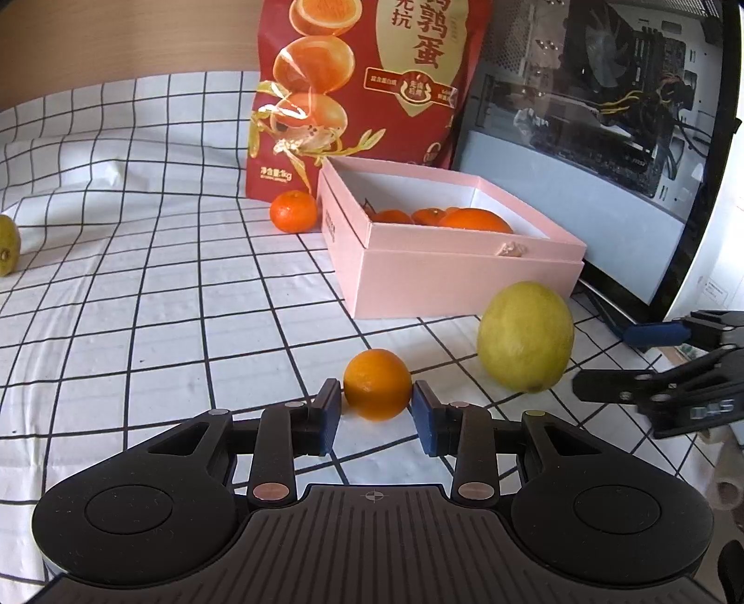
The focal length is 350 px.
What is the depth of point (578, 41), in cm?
24.4
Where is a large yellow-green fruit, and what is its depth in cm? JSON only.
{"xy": [526, 335], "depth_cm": 17.0}
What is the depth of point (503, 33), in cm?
33.7
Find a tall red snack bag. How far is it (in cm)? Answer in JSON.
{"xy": [367, 93], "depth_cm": 32.4}
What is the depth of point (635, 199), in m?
0.236
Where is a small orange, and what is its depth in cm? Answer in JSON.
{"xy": [378, 384], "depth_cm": 14.3}
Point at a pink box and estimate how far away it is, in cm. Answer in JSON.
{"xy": [445, 273], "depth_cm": 22.5}
